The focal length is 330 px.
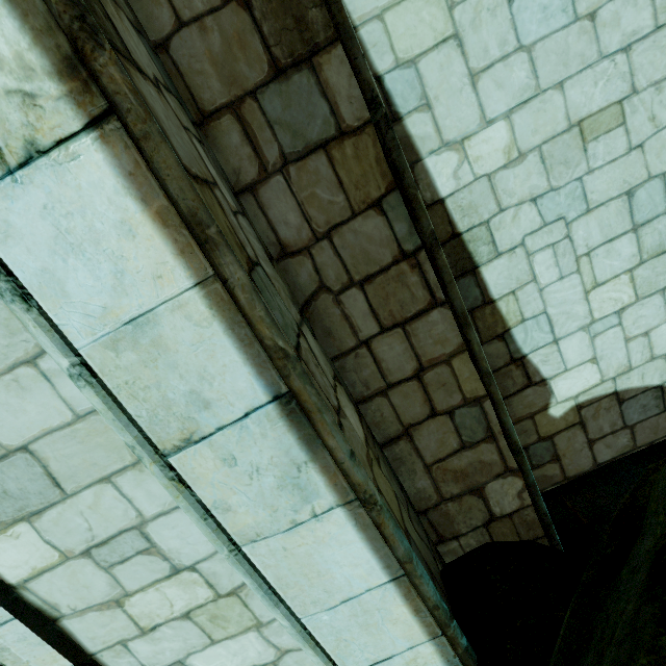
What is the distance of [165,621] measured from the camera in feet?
6.61

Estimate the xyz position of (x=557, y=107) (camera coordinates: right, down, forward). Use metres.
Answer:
(1.72, -1.73, 2.56)

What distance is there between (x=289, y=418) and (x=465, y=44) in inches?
114

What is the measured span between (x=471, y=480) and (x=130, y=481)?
2411mm

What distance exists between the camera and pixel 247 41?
1.75 metres

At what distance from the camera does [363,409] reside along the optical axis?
8.00 ft

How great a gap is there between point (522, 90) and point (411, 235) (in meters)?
1.59

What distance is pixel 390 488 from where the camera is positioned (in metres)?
2.00

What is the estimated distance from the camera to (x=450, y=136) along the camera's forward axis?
8.48ft

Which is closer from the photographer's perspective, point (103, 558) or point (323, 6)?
point (323, 6)

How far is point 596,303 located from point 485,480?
6.30 feet

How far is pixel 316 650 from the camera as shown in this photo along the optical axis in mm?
1641

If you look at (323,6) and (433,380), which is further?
(433,380)

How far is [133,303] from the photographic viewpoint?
112cm

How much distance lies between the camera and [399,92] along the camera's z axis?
8.10 feet

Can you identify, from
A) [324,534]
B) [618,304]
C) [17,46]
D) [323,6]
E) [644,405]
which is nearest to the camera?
[17,46]

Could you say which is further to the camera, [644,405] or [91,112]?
[644,405]

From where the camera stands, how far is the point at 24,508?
68.1 inches

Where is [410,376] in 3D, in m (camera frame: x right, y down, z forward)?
(0.55, 0.31, 2.38)

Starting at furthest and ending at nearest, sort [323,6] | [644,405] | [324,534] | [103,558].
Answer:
[644,405] → [103,558] → [323,6] → [324,534]

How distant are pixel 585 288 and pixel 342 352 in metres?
2.38

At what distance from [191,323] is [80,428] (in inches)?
38.9

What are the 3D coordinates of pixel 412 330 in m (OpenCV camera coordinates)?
(0.55, -0.02, 2.29)
